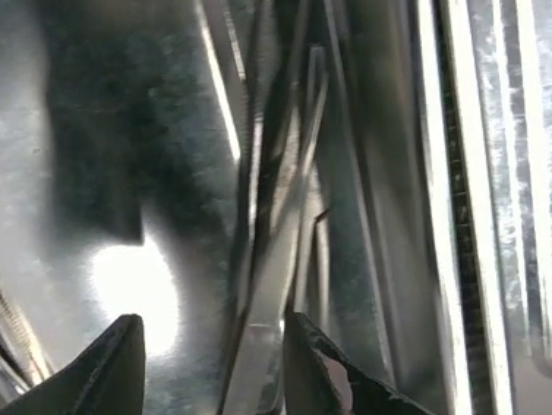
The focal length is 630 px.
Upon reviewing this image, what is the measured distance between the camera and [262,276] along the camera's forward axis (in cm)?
17.5

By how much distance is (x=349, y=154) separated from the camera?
6.72 inches

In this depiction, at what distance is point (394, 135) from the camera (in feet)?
0.524

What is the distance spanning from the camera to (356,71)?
0.160 metres

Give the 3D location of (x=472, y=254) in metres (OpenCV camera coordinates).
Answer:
(0.040, 0.010, 0.136)

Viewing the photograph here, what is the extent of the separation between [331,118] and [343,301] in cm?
5.6

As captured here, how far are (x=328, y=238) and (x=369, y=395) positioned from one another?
8.8 centimetres

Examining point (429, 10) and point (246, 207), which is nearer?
point (429, 10)

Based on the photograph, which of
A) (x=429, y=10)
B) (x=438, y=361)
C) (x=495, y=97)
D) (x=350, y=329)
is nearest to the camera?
(x=429, y=10)

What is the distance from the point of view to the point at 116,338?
4.66 inches

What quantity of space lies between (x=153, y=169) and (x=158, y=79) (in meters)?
0.023

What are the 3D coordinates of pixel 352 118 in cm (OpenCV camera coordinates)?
(1.9, -2.3, 16.7)

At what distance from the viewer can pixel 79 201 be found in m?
0.164

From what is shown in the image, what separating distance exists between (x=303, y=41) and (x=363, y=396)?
93mm

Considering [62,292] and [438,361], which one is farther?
[62,292]

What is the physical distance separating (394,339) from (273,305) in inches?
1.68

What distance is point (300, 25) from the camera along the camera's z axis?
15.6 centimetres

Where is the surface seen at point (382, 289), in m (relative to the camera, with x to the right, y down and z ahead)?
(0.031, 0.024, 0.188)

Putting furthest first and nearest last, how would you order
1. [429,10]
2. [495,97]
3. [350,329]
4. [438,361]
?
[350,329], [495,97], [438,361], [429,10]

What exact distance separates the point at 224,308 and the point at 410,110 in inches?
3.39

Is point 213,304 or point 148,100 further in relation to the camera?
point 213,304

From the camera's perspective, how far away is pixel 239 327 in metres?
0.184

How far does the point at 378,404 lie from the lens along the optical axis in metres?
0.090
